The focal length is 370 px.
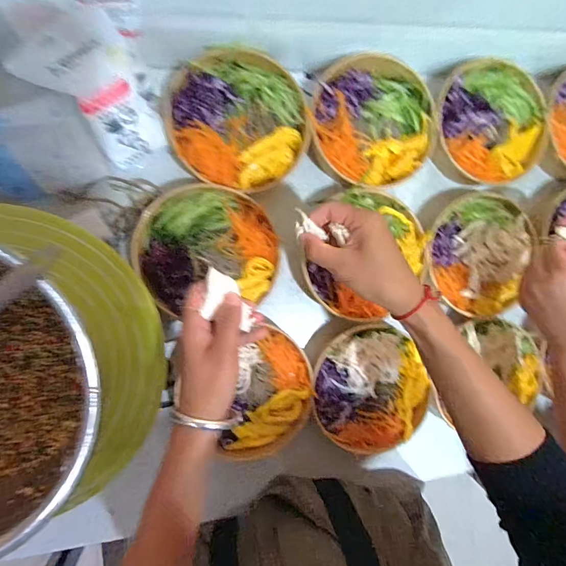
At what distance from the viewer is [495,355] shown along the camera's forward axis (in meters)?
0.511

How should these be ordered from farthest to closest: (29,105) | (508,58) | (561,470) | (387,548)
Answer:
(508,58), (387,548), (29,105), (561,470)

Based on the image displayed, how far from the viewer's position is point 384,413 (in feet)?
1.686

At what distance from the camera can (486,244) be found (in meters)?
0.510

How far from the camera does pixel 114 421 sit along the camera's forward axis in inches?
14.04

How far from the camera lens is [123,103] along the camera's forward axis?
15.86 inches

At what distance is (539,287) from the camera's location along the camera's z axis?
0.402 m

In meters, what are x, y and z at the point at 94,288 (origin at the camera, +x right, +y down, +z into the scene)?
(-0.177, 0.006, 0.347)

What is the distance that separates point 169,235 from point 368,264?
25.8cm

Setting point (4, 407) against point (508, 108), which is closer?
point (4, 407)

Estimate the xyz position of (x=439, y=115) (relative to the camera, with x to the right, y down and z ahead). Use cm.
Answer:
(21.8, -23.4, 51.5)

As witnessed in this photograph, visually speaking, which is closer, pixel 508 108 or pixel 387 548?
pixel 387 548

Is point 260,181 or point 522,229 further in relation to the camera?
point 522,229

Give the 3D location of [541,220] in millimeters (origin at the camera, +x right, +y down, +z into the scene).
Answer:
(394, -95, 562)

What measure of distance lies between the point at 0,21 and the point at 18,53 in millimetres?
28

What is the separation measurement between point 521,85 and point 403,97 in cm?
18.4

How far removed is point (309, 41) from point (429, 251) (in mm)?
320

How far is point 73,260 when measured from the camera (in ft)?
1.107

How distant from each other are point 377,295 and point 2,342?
32.4 centimetres

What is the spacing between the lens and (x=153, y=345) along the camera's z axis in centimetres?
36.3

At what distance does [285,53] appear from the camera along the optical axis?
0.494 meters

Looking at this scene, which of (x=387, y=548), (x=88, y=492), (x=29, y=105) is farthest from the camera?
(x=387, y=548)

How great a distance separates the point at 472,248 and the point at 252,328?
34.7cm
